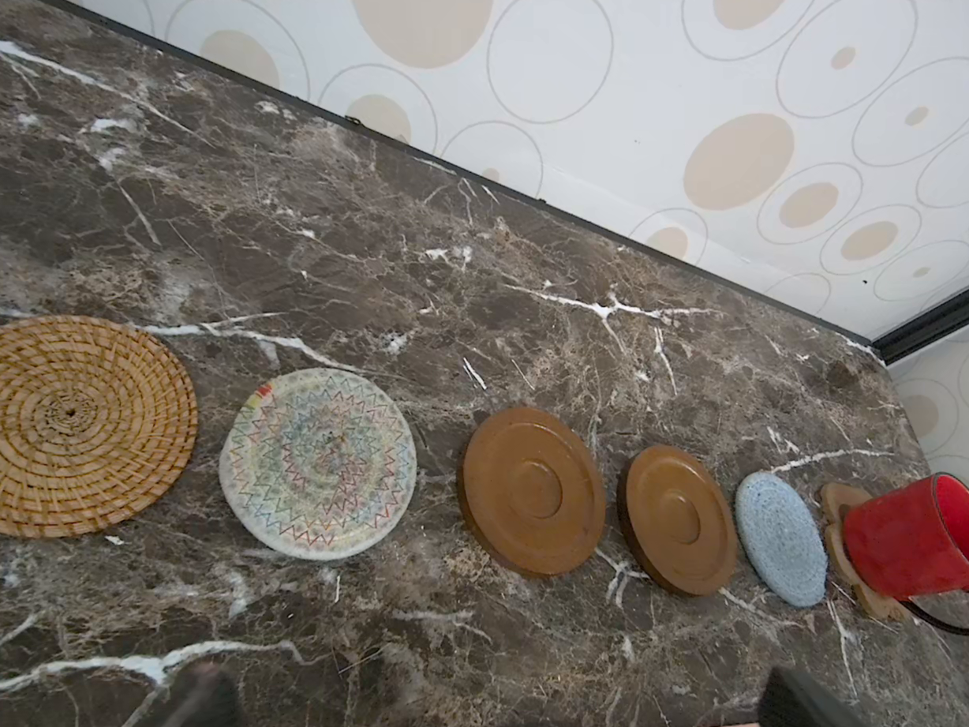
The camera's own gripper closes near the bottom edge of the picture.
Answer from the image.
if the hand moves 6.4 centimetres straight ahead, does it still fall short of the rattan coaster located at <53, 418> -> yes
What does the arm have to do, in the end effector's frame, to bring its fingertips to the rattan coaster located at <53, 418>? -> It's 20.7 centimetres to the left, 3.0 centimetres down and 16.0 centimetres forward in the gripper's frame.
